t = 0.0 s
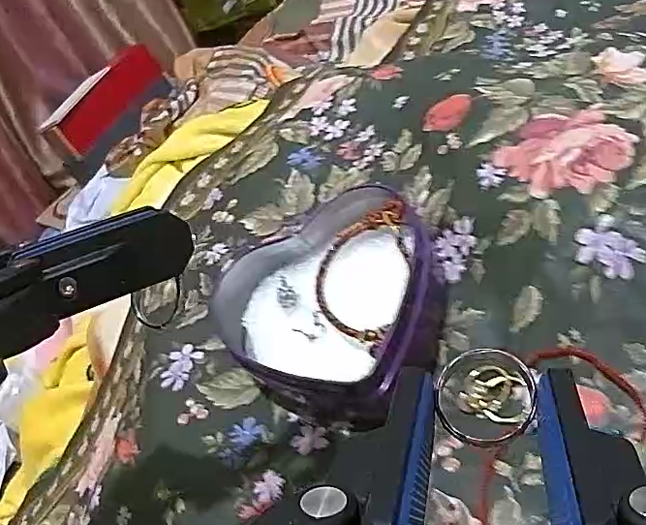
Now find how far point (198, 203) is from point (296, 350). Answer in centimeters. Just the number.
18.3
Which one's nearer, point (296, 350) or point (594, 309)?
point (594, 309)
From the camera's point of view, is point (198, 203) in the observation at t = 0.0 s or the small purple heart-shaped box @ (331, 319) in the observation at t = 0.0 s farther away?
point (198, 203) in the observation at t = 0.0 s
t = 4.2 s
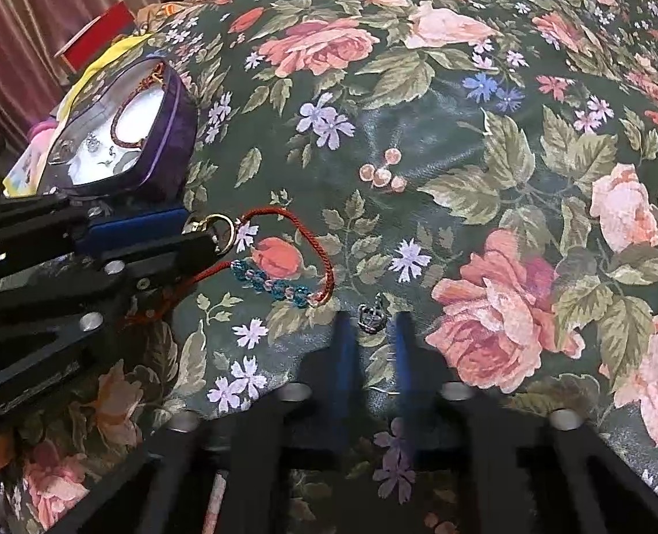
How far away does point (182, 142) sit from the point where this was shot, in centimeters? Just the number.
17.1
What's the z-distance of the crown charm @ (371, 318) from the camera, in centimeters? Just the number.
13.1
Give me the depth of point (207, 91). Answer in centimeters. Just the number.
18.6
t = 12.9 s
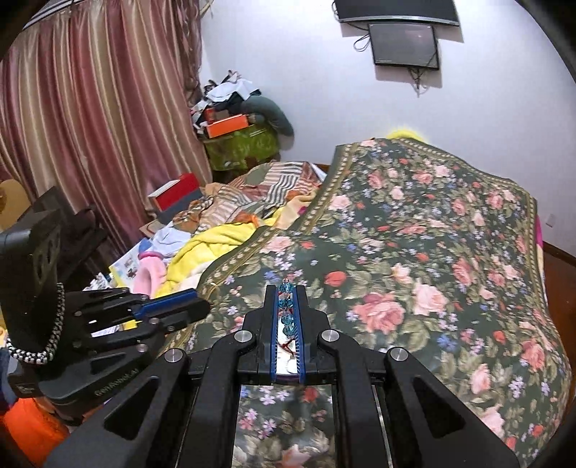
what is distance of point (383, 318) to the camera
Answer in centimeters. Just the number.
23.1
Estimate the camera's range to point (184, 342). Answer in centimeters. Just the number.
29.3
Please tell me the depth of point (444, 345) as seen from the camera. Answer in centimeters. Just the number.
18.0
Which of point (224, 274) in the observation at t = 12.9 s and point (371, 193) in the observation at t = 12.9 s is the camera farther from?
point (371, 193) in the observation at t = 12.9 s
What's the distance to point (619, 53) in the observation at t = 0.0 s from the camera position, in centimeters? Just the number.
27.5
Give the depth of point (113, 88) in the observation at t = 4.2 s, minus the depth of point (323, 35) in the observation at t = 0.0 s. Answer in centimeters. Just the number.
-85.0
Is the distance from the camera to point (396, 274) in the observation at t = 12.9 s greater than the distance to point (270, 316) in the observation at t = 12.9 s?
yes
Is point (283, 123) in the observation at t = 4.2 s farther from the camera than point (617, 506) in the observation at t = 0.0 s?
yes
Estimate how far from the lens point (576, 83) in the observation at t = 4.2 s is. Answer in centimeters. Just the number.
11.4
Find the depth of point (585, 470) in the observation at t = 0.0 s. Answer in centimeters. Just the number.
8.0
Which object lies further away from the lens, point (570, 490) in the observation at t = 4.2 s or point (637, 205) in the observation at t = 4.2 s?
point (637, 205) in the observation at t = 4.2 s
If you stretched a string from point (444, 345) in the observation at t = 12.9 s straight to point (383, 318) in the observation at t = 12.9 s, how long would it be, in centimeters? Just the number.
8.6
